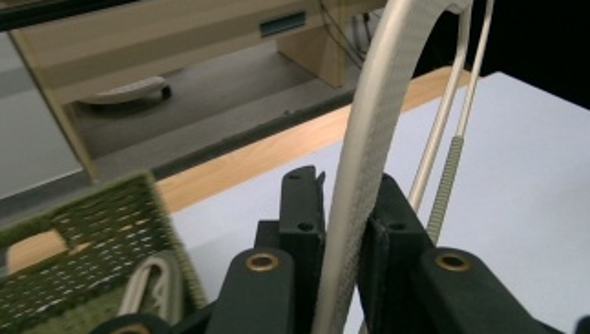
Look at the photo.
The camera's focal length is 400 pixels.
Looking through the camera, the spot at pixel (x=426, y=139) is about 56.9 centimeters away.
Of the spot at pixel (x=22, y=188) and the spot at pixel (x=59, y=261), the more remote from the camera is the spot at pixel (x=22, y=188).
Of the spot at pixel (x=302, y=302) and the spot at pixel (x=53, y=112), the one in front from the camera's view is the spot at pixel (x=302, y=302).
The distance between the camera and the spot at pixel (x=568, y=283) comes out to 37.8 centimeters.
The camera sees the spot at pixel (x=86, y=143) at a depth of 168.4 centimeters.
